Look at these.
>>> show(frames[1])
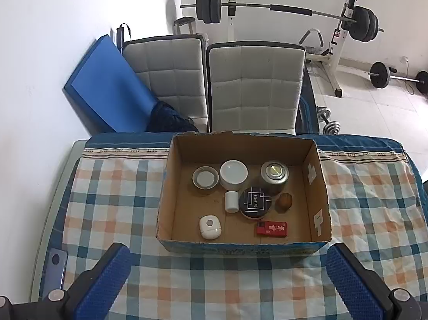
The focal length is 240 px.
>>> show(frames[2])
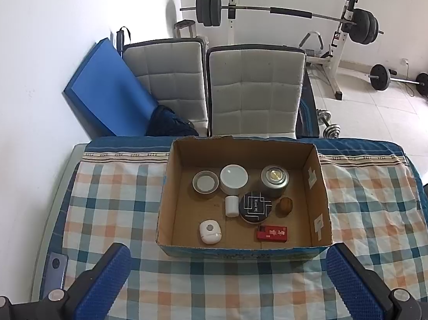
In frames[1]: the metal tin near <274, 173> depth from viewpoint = 526 millimeters.
